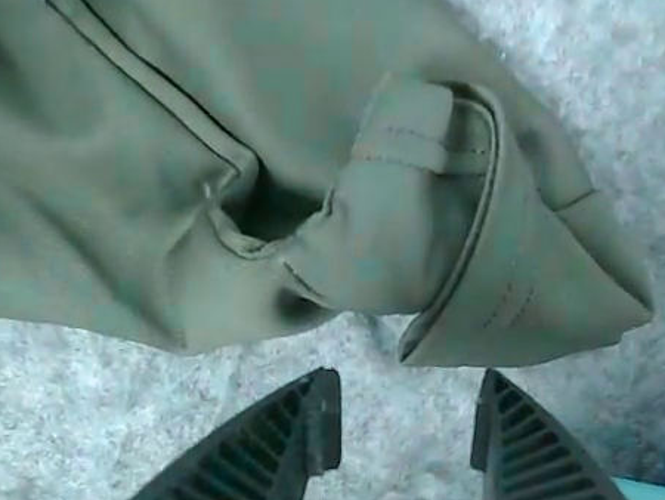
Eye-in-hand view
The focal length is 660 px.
<question>Need depth of pixel (x=176, y=428) from the camera. Round it. Tell me briefly.</question>
<answer>Depth: 19 cm.</answer>
<question>Work out how far pixel (x=513, y=68) is from the camera's viewpoint. Round it. Tell me briefly.</question>
<answer>17 cm.</answer>
<question>How far is pixel (x=353, y=92) from me, looking through this camera? Round it. Tell me briefly.</question>
<answer>16 cm.</answer>
